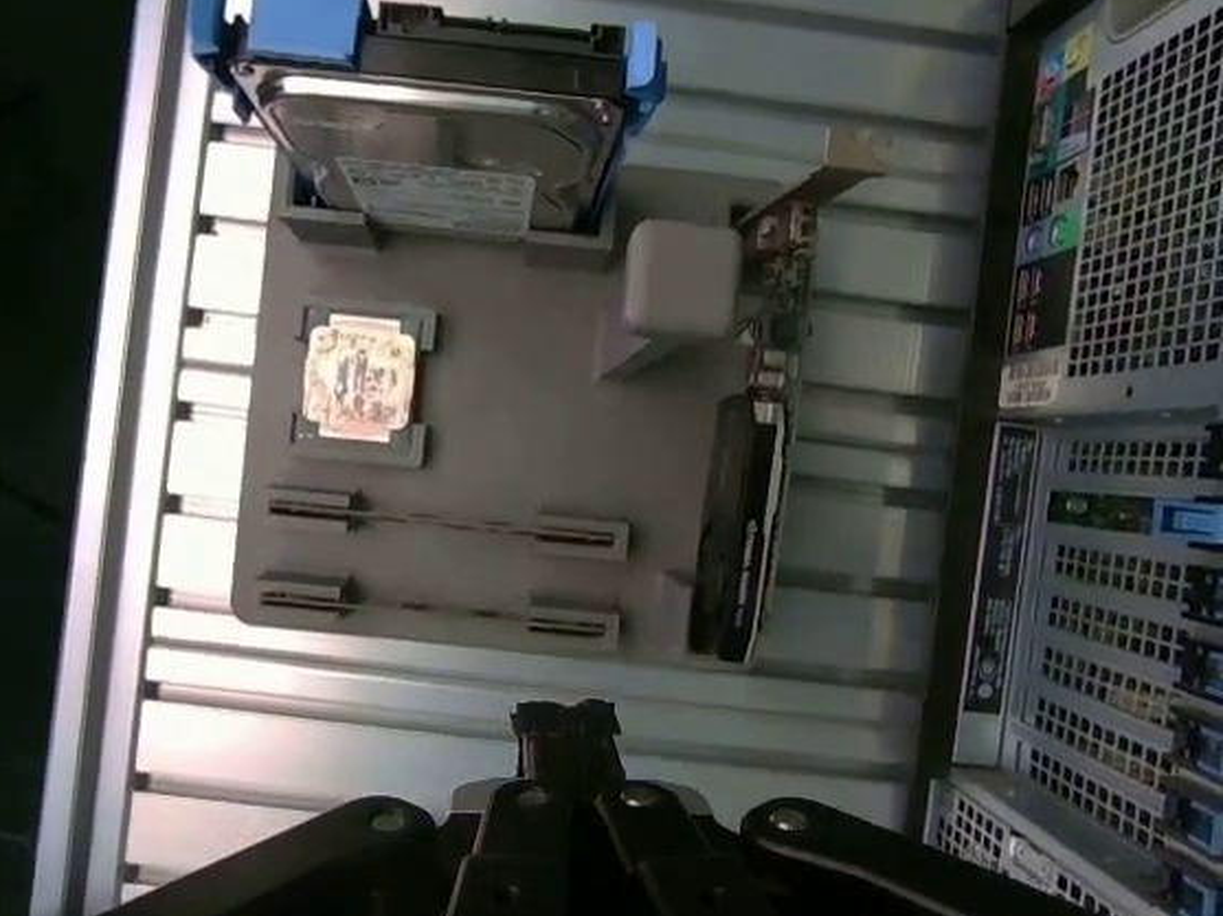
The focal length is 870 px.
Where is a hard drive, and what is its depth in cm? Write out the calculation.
Pixel: (420, 119)
Opposite edges: (224, 84), (624, 140)
Size in the image = sqrt((624 - 224)**2 + (140 - 84)**2) = 404 px
Real size ~ 10.8 cm
Distance from the camera = focal length * real size / size in the image = 870 * 10.8 / 404 = 23.3 cm
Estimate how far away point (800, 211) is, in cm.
28.3
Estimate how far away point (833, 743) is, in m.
0.373
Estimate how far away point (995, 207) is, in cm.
35.3
